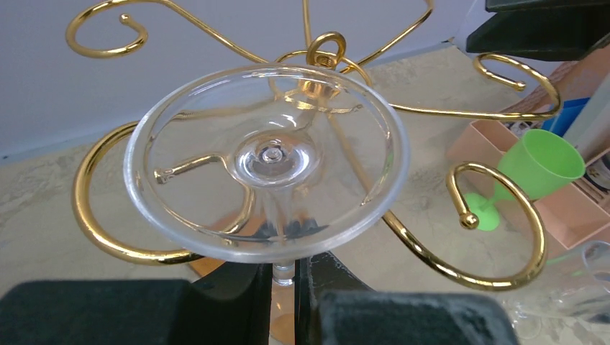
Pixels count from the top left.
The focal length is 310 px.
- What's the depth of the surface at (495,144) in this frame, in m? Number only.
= 0.571
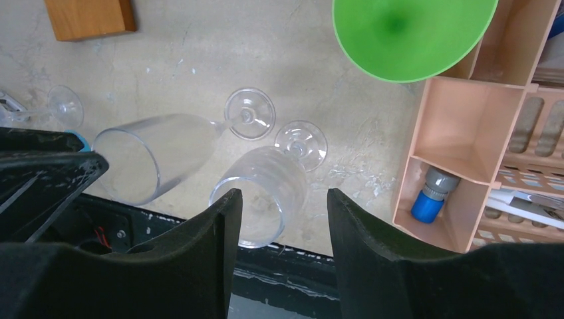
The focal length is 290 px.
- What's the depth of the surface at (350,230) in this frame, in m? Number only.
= 0.096
